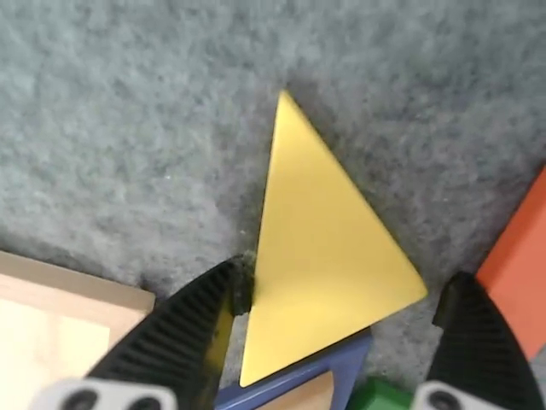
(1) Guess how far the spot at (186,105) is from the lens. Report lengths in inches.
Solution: approx. 3.8 in
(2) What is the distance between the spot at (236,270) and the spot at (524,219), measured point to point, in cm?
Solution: approx. 7.6 cm
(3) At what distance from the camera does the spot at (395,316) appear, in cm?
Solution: approx. 12.3 cm
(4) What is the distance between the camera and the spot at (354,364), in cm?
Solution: approx. 12.3 cm
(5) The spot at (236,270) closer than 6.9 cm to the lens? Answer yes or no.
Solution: no
